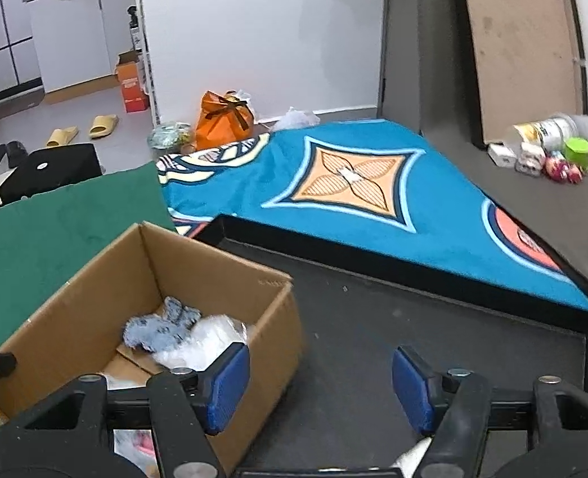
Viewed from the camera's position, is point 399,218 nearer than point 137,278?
No

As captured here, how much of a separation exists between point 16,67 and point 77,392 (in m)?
3.382

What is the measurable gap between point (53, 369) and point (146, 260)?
125 millimetres

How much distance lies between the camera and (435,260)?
421 mm

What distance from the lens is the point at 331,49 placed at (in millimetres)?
1512

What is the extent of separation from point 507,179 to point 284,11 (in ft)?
3.701

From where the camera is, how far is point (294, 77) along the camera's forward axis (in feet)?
5.050

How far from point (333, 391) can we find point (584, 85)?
867 millimetres

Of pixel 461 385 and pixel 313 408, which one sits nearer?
pixel 461 385

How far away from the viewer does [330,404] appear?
0.999ft

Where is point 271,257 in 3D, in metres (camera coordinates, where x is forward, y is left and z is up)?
(0.444, 0.024, -0.019)

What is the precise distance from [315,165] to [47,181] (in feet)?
2.943

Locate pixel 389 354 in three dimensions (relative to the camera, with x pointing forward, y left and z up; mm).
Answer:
(335, -79, -97)

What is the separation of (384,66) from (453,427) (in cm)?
173.8

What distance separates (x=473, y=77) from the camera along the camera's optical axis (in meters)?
0.649

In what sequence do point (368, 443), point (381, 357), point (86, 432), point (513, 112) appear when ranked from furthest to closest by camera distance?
point (513, 112), point (381, 357), point (368, 443), point (86, 432)

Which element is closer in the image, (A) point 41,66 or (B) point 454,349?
(B) point 454,349

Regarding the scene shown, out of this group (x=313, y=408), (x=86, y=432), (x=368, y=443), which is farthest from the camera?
(x=313, y=408)

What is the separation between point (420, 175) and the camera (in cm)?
54.3

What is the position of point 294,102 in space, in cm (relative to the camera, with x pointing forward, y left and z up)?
(160.3, 0.2, 53.8)

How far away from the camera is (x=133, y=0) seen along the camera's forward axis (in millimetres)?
2078

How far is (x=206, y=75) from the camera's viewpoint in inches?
56.65

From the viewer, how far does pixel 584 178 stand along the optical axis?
60.7 centimetres
